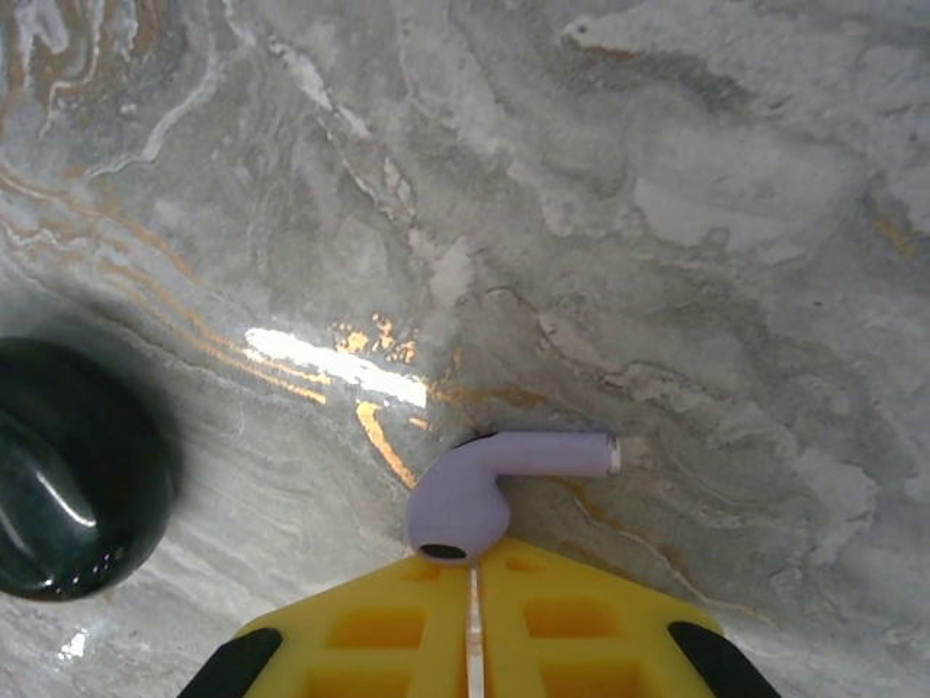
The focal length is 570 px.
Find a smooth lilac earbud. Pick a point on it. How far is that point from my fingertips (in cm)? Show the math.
Where the fingertips would meet: at (473, 564), depth ≈ 9.4 cm
Smooth lilac earbud: at (487, 482), depth ≈ 8.4 cm
Forward = object depth - fingertip depth = 8.4 - 9.4 = -1.0 cm
Right of the fingertips ≈ 0.2 cm
Down from the fingertips ≈ -1.6 cm
Total distance = √(forward² + right² + down²) = √((-1.0)² + 0.2² + (-1.6)²) = 1.9 cm
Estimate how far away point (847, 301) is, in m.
0.069
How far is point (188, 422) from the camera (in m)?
0.102
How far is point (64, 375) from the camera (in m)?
0.093
